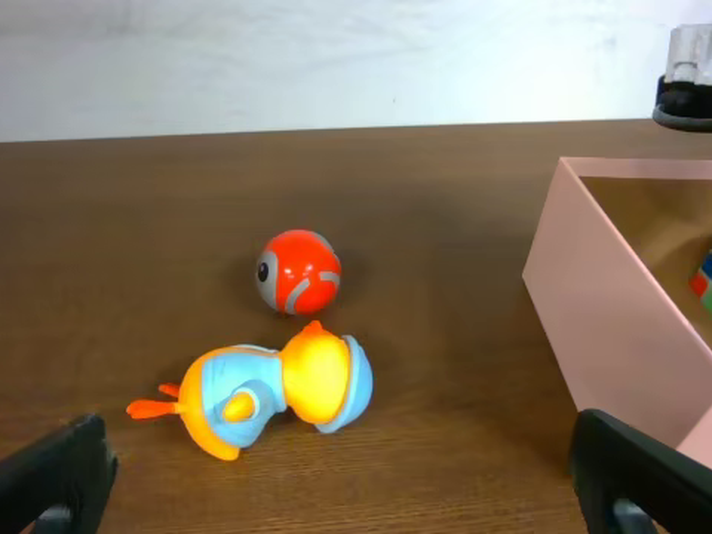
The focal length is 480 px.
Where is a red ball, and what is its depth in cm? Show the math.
Pixel: (300, 264)
Edges: (257, 272), (340, 272)
Span in the image = 340 - 257 = 83 px
True span ≈ 5.5 cm
Depth = focal length × true span / span in the image = 480 × 5.5 / 83 = 31.8 cm
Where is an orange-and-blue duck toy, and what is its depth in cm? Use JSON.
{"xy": [246, 380], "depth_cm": 23.7}
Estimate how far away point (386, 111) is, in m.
0.612
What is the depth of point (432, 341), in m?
0.326
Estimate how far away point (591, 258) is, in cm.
27.3
